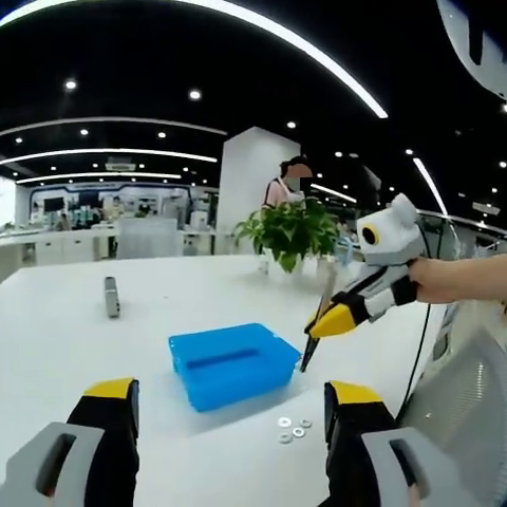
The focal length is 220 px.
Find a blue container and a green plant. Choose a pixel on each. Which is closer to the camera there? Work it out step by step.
Blue container: at (229, 364), depth ≈ 34.6 cm
Green plant: at (298, 229), depth ≈ 71.9 cm
Compare the depths: 34.6 < 71.9
Closer: blue container
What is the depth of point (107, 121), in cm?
265.4
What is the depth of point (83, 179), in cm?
392.7
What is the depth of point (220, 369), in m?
0.33
